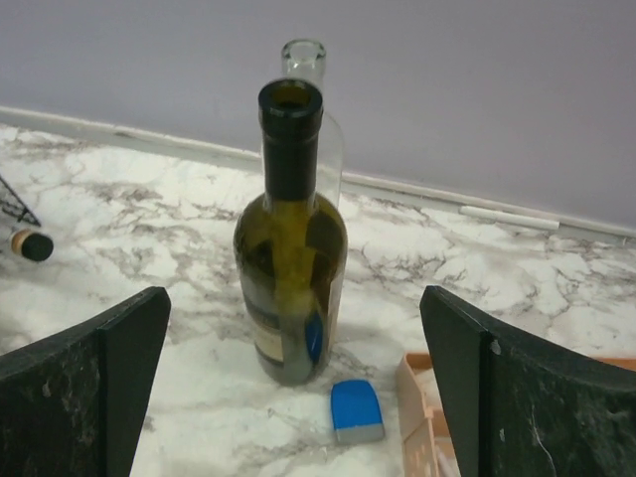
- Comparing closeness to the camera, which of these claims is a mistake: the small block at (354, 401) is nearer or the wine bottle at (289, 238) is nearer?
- the small block is nearer
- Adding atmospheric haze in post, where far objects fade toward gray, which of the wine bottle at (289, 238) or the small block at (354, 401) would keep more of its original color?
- the wine bottle
